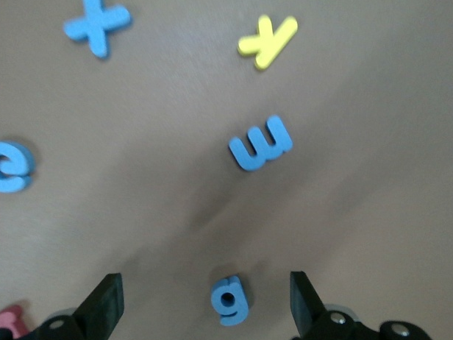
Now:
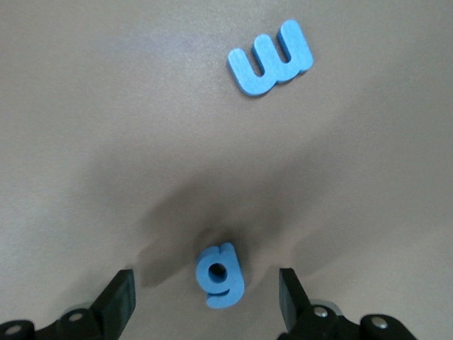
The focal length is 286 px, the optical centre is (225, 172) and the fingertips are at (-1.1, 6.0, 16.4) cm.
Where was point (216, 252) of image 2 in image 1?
[226, 284]
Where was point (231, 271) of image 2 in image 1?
[237, 298]
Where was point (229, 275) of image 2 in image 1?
[236, 301]
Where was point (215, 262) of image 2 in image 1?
[225, 292]
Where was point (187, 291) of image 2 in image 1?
[205, 313]
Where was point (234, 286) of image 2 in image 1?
[241, 308]
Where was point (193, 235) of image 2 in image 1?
[208, 270]
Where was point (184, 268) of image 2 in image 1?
[202, 296]
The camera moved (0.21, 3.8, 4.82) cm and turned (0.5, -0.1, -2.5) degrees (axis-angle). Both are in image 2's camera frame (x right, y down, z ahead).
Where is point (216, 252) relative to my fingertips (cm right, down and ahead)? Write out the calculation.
Same point in image 1: (226, 284)
Lens distortion: small
With the camera's turn undone = (226, 284) rotated by (-0.5, 0.1, 2.5) degrees = (222, 287)
Disparity in y = 287 - 252 = 35 px
Pixels from centre = 287 - 172 = 115 px
Depth = (focal length · move down - pixels from centre · move ahead) / disparity = (286 · 3.8 - 115 · 4.82) / 35 = (1086.8 - 554.3) / 35 = 532.5 / 35 = 15.2 cm
Right of the camera = (x - centre x) · depth / focal length = (216 - 225) · 15.2 / 286 = -0.5 cm
Down from the camera = (y - centre y) · depth / focal length = (252 - 172) · 15.2 / 286 = 4.3 cm
Offset = (right, down, depth) - fingertips = (-0.5, 4.3, 15.2) - (-1.1, 6.0, 16.4) = (0.6, -1.7, -1.2) cm
Between the fingers? maybe
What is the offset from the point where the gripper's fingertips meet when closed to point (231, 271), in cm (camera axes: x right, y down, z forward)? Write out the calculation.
Same point in image 1: (237, 298)
Lens distortion: small
With the camera's turn undone = (237, 298) rotated by (-0.5, 0.1, 2.5) degrees = (232, 301)
Disparity in y = 301 - 271 = 30 px
Pixels from centre = 301 - 172 = 129 px
Depth = (focal length · move down - pixels from centre · move ahead) / disparity = (286 · 3.8 - 129 · 4.82) / 30 = (1086.8 - 621.78) / 30 = 465.02 / 30 = 15.5 cm
Right of the camera = (x - centre x) · depth / focal length = (231 - 225) · 15.5 / 286 = 0.3 cm
Down from the camera = (y - centre y) · depth / focal length = (271 - 172) · 15.5 / 286 = 5.4 cm
Offset = (right, down, depth) - fingertips = (0.3, 5.4, 15.5) - (-1.1, 6.0, 16.4) = (1.4, -0.6, -0.9) cm
Between the fingers? yes
